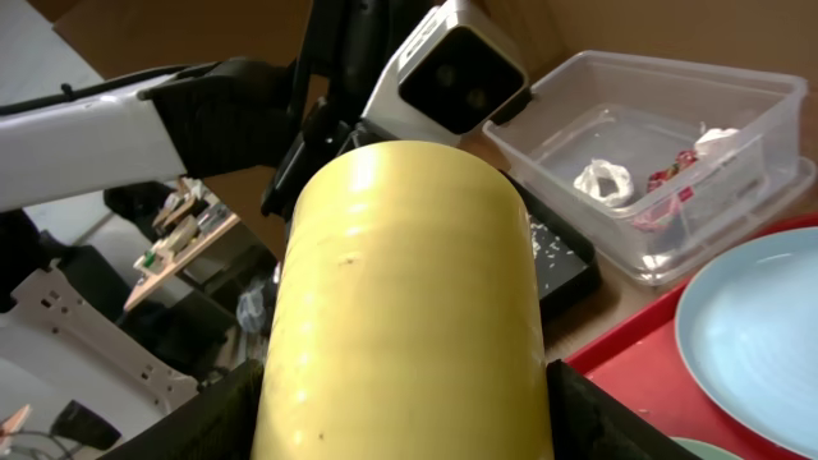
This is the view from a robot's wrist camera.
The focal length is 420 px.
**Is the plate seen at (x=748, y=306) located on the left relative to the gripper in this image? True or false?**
False

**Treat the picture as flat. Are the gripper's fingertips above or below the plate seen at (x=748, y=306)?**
Below

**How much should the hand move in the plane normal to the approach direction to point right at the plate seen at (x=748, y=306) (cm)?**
27.5cm to the right and 12.2cm down

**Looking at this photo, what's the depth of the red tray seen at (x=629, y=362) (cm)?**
35.7cm

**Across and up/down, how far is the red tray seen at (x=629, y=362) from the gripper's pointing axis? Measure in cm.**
19.4cm to the right and 18.2cm down

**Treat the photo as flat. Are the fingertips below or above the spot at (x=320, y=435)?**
Above

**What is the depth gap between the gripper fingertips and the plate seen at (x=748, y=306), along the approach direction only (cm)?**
20.5cm

